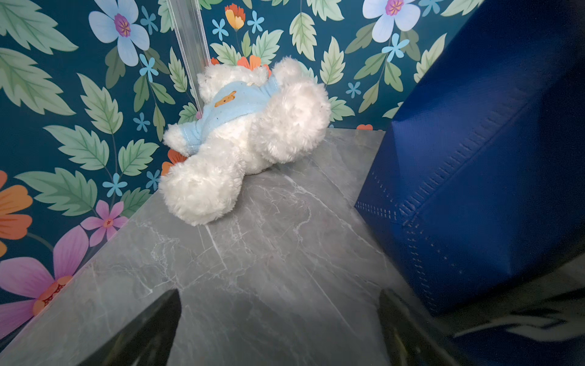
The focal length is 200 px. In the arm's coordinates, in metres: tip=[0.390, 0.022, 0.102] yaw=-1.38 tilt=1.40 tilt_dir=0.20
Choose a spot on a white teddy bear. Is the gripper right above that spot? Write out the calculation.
White teddy bear: at (263, 123)
Where the gripper would land: below the image
Offset right in the image ≈ -0.020 m
Offset up in the image ≈ 0.171 m
Image right, in the arm's axes = (cos(yaw), sin(yaw)) = (cos(-1.38), sin(-1.38)) = (0.190, -0.982)
Image up, in the arm's axes = (-sin(yaw), cos(yaw)) = (0.982, 0.190)
Move = offset right × image right + offset up × image up = -0.020 × (0.190, -0.982) + 0.171 × (0.982, 0.190) = (0.164, 0.052) m
Goal = tip + move = (0.390, 0.022) + (0.164, 0.052) = (0.554, 0.074) m
Length of the move = √(0.164² + 0.052²) = 0.172 m
Lined up (within 0.02 m)? 0.172 ≥ 0.02, so no
